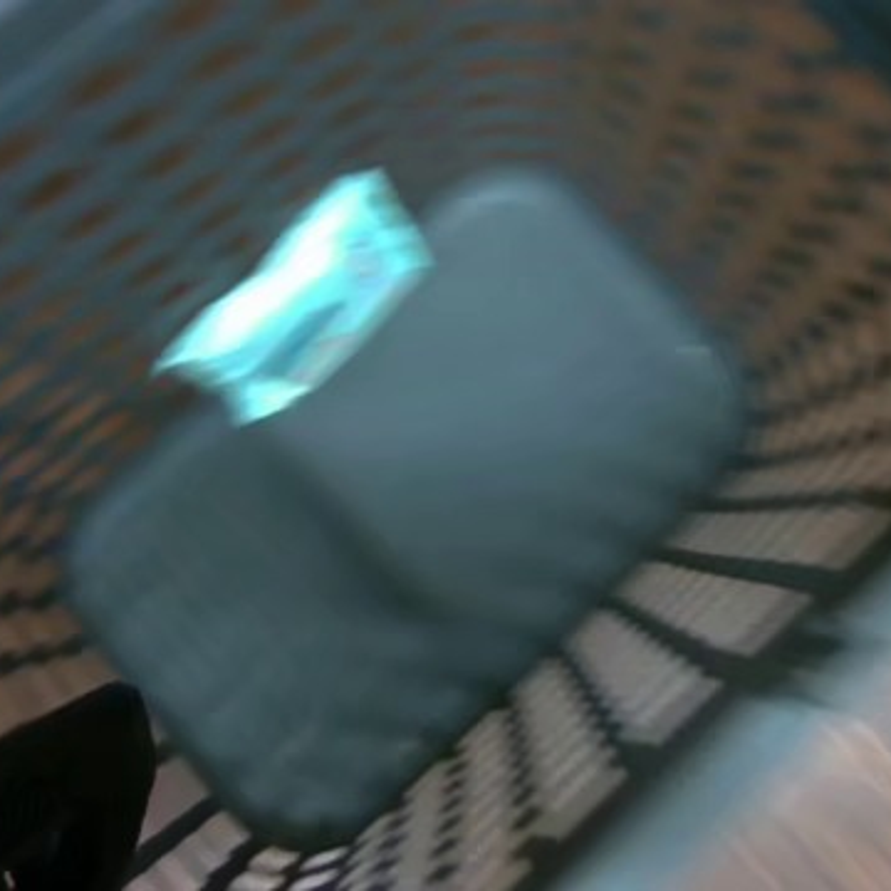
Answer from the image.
Q: Tell me whether the teal packet sits left of the fingers.
a: No
b: Yes
A: b
Q: Along the gripper's pointing direction, would the teal packet lie beyond a 20 cm advance?
a: No
b: Yes
A: b
